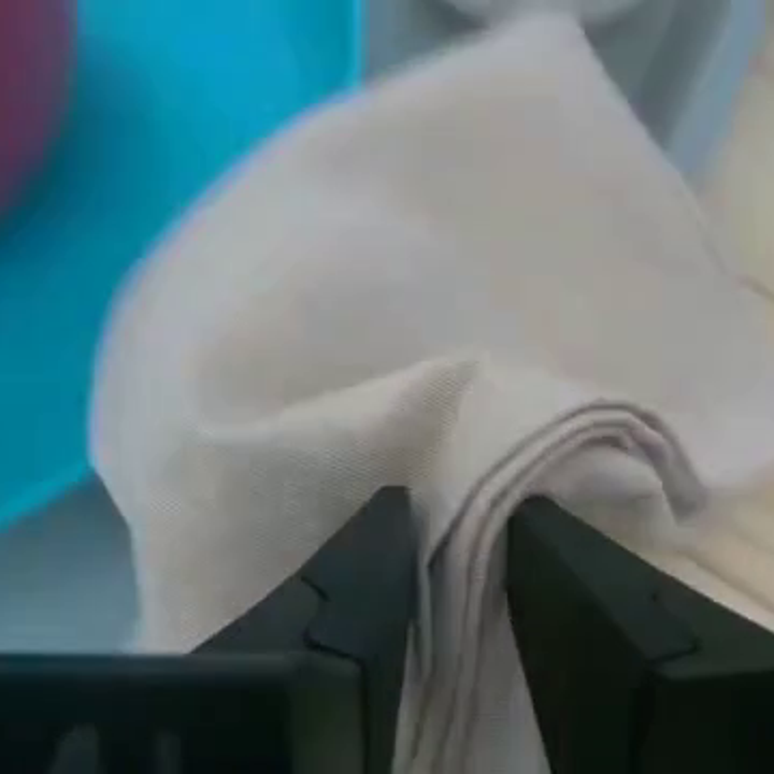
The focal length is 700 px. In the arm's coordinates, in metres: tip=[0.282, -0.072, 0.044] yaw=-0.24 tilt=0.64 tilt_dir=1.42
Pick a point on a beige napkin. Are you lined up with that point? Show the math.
Beige napkin: pixel (437, 312)
Going straight down, the gripper lands at: (459, 510)
Error right in the picture ≈ -0.003 m
Error up in the picture ≈ 0.038 m
Picture right, in the arm's axes = (cos(yaw), sin(yaw)) = (cos(-0.24), sin(-0.24)) = (0.971, -0.238)
Picture up, in the arm's axes = (-sin(yaw), cos(yaw)) = (0.238, 0.971)
Move = error right * picture right + error up * picture up = -0.003 * (0.971, -0.238) + 0.038 * (0.238, 0.971) = (0.006, 0.038) m
Target = tip + move = (0.282, -0.072) + (0.006, 0.038) = (0.288, -0.034) m
Length of the move = sqrt(0.006^2 + 0.038^2) = 0.038 m
Lined up (within 0.02 m)? 0.038 >= 0.02, so no
